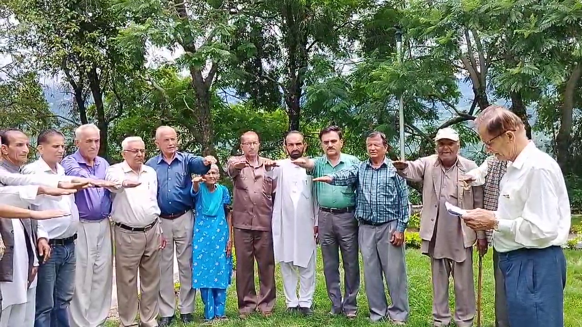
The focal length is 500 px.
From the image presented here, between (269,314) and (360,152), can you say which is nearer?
(269,314)

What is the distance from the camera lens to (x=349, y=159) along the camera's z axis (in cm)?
408

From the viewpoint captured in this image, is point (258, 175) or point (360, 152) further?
point (360, 152)

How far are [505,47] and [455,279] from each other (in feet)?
16.0

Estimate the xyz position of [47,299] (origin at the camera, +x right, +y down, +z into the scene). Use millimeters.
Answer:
(-1453, 813, 3012)

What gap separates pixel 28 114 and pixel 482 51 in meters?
7.29

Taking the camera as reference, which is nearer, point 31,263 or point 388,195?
point 31,263

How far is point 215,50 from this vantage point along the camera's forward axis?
295 inches

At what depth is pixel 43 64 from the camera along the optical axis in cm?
830

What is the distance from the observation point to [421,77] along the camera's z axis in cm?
764

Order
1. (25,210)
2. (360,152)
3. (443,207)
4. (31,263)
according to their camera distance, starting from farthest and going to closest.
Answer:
(360,152) → (443,207) → (31,263) → (25,210)

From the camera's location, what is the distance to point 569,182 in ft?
27.3

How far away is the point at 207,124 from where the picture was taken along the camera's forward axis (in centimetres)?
898

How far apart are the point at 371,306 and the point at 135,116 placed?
7.08 metres

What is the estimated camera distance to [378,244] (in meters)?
3.85

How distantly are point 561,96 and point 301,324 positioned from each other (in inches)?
265

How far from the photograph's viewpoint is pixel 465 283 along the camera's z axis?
12.1 feet

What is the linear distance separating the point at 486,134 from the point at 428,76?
5.81 m

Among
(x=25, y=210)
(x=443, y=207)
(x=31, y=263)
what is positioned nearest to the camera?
(x=25, y=210)

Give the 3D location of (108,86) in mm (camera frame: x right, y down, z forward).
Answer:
(-3405, -1438, 9414)

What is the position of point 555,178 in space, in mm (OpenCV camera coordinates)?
(1077, 60, 2053)

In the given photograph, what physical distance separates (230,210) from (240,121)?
5.18 meters

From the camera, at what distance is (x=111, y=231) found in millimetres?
3754
